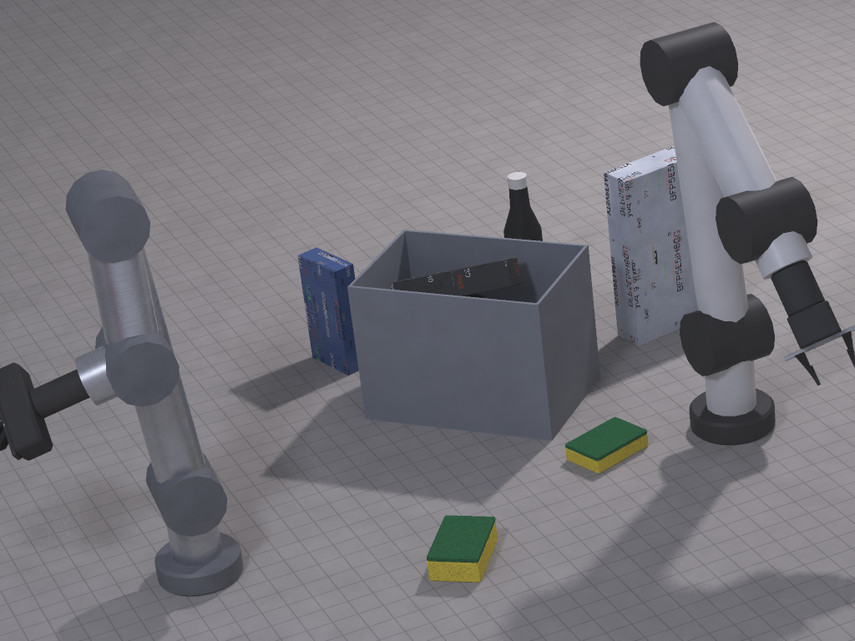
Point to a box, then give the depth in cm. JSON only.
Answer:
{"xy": [329, 309], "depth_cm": 397.4}

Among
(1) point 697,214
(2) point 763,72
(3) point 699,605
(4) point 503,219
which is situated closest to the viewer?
(3) point 699,605

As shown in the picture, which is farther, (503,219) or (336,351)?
(503,219)

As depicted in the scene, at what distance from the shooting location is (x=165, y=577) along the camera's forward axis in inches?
136.89

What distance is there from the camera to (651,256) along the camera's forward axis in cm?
393.8

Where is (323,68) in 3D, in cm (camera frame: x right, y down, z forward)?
(-20.9, -50.7, 521.9)

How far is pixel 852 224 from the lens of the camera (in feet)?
14.073

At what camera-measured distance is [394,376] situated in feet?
12.510

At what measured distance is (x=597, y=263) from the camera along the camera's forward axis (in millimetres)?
4265

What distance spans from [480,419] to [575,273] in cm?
25.4

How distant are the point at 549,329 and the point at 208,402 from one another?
0.590 m

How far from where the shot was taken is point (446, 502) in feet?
11.889

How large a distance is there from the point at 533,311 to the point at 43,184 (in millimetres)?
1478

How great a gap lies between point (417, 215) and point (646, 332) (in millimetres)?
672

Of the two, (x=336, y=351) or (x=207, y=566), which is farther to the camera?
(x=336, y=351)

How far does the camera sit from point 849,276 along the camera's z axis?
4.119 m

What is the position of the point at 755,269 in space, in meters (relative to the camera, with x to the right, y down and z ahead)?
(0.528, -0.083, 4.181)

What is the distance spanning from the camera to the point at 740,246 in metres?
3.422
